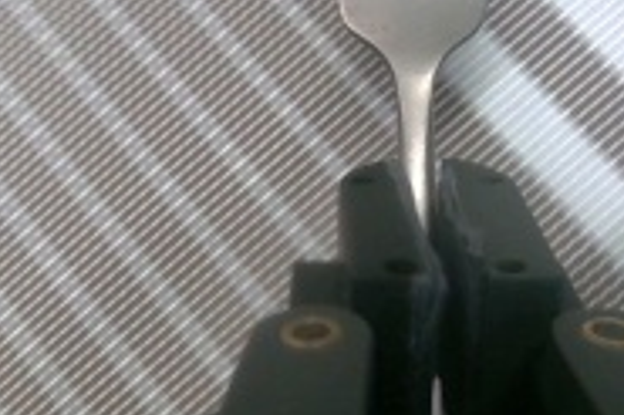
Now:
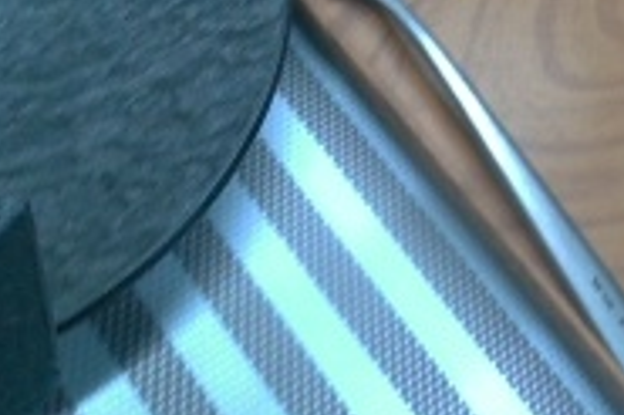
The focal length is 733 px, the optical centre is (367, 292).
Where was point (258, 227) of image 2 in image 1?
out of view
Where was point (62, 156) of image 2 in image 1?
out of view
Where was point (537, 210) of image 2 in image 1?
out of view
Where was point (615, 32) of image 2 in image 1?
out of view
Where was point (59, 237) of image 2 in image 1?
out of view
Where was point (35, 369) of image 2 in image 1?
on the gripper
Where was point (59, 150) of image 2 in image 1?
out of view
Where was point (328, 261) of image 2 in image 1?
out of view
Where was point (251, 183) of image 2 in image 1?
out of view
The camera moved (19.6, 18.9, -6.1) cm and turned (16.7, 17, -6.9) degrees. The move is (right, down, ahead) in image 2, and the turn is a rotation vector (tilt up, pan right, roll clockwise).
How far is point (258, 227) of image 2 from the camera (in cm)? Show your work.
In image 1: out of view, so can't triangulate
Depth by eye: about 16.7 cm
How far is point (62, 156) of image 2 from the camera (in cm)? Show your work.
In image 1: out of view, so can't triangulate
Depth by eye: about 14.7 cm
